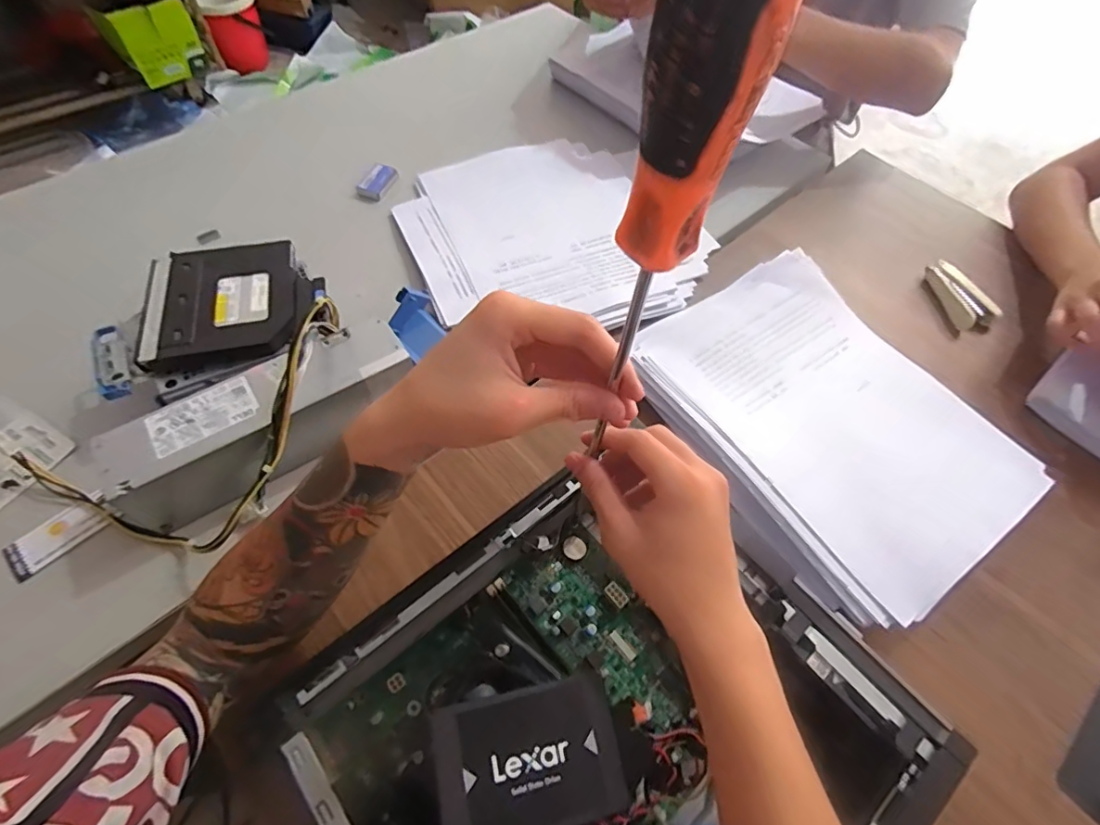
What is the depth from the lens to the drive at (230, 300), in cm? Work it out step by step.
Edge pixels: (142, 307), (325, 286)
Real span across the line of sight ~ 17.4 cm
Span in pixels = sqrt((325 - 142)**2 + (307 - 286)**2) = 184 px
Focal length ~ 530 px
Distance = focal length * real span / span in pixels = 530 * 17.4 / 184 = 50.1 cm
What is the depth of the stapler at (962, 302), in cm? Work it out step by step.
Edge pixels: (925, 267), (988, 330)
Real span across the line of sight ~ 10.2 cm
Span in pixels = sqrt((988 - 925)**2 + (330 - 267)**2) = 89 px
Distance = focal length * real span / span in pixels = 530 * 10.2 / 89 = 60.7 cm
